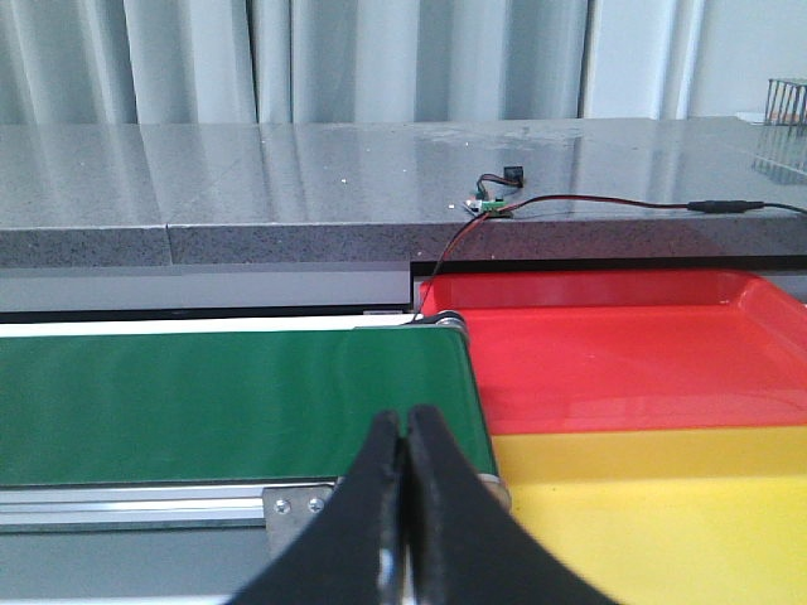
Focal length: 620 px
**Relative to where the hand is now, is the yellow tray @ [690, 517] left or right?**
To reach the yellow tray @ [690, 517], the hand has to go right.

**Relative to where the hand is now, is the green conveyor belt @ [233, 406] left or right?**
To reach the green conveyor belt @ [233, 406], the hand has to go left.

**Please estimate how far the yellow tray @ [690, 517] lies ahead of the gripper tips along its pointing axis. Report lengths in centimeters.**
Depth-wise, along the approach, the yellow tray @ [690, 517] lies in front of the fingers by 19.3 centimeters.

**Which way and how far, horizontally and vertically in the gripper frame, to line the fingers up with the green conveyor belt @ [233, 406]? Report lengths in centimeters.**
The in-plane displacement from the gripper axis to the green conveyor belt @ [233, 406] amounts to 9.7 centimeters left and 11.2 centimeters down.

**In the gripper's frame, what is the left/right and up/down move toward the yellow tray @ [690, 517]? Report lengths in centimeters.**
The in-plane displacement from the gripper axis to the yellow tray @ [690, 517] amounts to 16.2 centimeters right and 17.7 centimeters down.

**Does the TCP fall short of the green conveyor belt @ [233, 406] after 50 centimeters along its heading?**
nope

